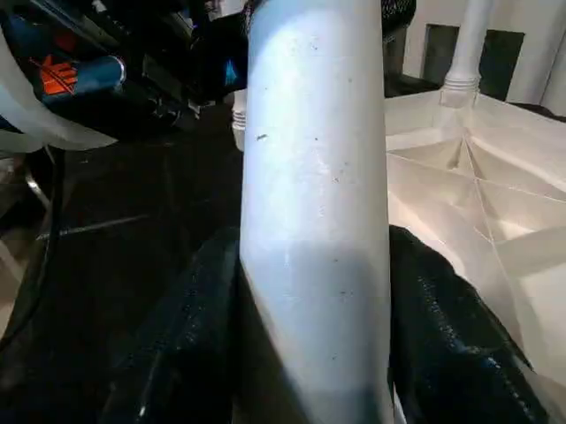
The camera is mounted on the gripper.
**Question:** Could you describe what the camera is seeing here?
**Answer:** A white cylindrical tube fills the middle of the view, with dark gripper fingers on either side of it. To the right is a white plastic piece with ribbed compartments and a post rising from it, and on the left are a dark surface and some dark equipment with an orange-red marking.

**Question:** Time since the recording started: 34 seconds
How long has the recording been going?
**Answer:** 34 seconds

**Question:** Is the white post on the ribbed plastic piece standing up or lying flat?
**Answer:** It is standing up.

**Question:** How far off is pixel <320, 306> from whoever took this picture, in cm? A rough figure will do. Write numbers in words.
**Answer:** seven centimetres

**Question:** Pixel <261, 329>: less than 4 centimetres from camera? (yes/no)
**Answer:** no

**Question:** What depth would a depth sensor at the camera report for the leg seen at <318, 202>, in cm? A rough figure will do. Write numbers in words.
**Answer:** eight centimetres

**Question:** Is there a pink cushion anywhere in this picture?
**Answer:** No, there is no pink cushion in view.

